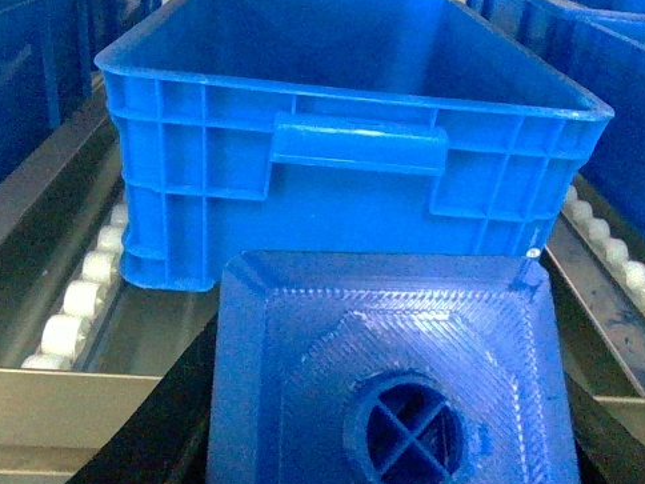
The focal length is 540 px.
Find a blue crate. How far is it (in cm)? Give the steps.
Location: (401, 375)
Edges: (215, 376), (563, 376)
Apparent size = 563 - 215 = 348 px
True size ≈ 4.2 cm
Depth = focal length * true size / apparent size = 540 * 4.2 / 348 = 6.5 cm
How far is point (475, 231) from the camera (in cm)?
36.8
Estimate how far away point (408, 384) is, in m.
0.062
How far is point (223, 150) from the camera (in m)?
0.328
